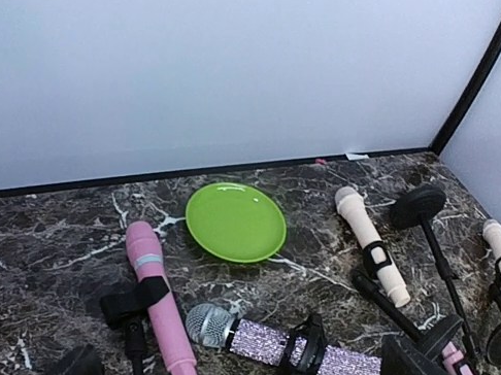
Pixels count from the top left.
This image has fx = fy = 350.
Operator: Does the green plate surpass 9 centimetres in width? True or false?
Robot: true
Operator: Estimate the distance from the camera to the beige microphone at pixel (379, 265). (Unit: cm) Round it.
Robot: 47 centimetres
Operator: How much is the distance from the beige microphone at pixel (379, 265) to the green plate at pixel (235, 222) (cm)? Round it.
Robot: 22 centimetres
